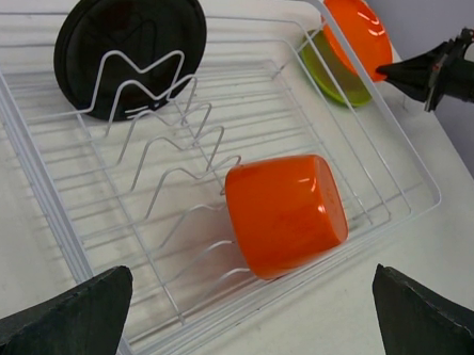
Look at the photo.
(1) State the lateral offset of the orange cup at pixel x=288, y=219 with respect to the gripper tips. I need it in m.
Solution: Right 0.024 metres.
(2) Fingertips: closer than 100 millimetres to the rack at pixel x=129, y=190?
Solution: No.
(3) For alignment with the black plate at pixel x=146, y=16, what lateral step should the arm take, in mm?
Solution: Left 97 millimetres.
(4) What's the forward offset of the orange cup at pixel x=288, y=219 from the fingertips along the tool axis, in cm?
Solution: Roughly 15.0 centimetres.
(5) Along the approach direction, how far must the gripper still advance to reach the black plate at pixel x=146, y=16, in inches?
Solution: Roughly 11.6 inches.
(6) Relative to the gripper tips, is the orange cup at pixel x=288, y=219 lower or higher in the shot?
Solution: Higher.
